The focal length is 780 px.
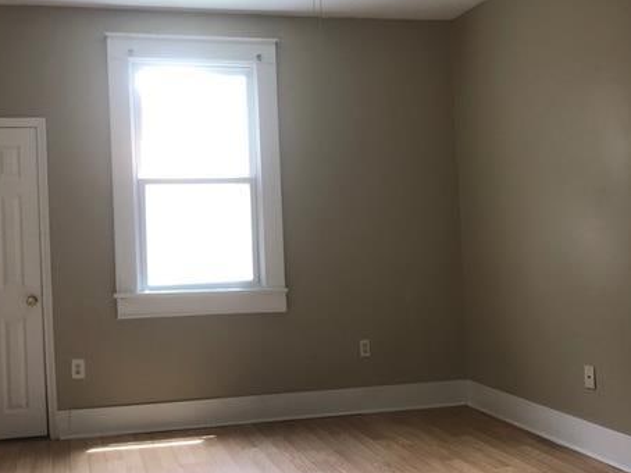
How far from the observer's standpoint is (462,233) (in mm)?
5573

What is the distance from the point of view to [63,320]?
16.1 ft

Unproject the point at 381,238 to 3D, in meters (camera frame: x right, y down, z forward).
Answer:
(0.46, 0.01, 5.46)

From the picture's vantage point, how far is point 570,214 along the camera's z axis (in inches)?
170

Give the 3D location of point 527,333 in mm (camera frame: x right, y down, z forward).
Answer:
(1298, 592, 4776)

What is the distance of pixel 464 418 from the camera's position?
511 centimetres

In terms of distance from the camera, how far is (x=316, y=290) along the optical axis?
5.32 meters

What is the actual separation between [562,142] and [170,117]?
2465 mm

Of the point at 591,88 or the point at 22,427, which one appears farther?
the point at 22,427

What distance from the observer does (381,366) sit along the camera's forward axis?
5.42 m

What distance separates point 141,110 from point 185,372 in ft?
5.65

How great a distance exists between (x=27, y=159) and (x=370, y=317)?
8.12 feet

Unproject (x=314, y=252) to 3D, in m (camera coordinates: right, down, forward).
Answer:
(0.00, 0.11, 5.33)

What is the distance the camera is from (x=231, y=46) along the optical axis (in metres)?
5.18

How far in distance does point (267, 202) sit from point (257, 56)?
3.20 feet

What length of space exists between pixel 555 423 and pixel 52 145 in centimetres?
347

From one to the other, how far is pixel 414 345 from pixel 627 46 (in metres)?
2.52

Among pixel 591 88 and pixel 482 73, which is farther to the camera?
pixel 482 73

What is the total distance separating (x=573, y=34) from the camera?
422 centimetres

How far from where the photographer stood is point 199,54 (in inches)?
201

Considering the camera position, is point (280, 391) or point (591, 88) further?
point (280, 391)
